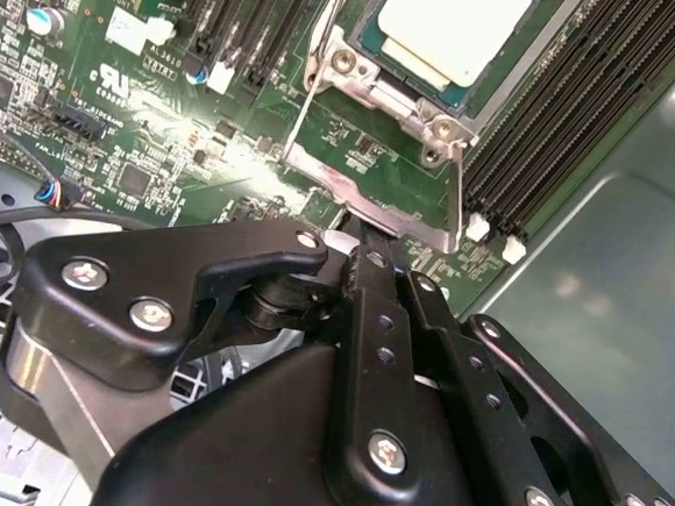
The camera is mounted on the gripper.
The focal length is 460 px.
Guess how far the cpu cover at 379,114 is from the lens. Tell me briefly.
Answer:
Looks like 18.3 cm.
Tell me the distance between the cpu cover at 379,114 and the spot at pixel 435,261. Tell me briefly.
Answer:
It comes to 7.3 cm.
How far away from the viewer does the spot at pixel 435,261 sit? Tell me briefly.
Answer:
The depth is 21.5 cm.
